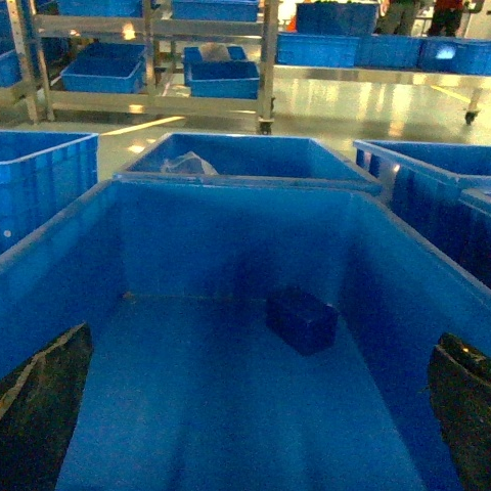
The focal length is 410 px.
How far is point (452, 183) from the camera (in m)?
0.532
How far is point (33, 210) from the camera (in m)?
0.657
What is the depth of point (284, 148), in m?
0.950
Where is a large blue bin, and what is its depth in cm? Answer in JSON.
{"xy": [283, 161], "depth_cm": 96.1}
